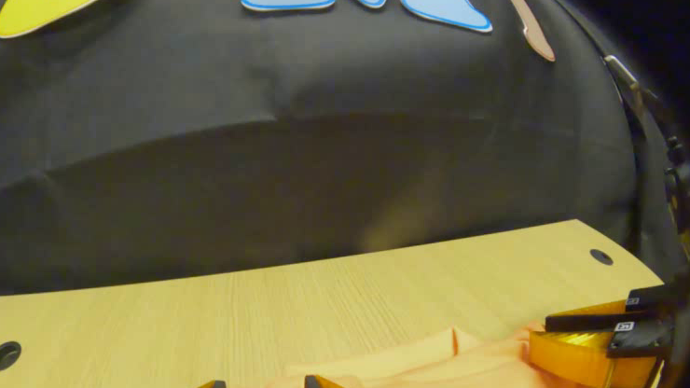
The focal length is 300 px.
The scene depth at the surface at (308, 269) is 322 mm.
The 3D distance between the surface at (466, 138) and the surface at (115, 119) comes to 445 mm.
The estimated depth of the surface at (93, 282) from the camera is 284 mm.
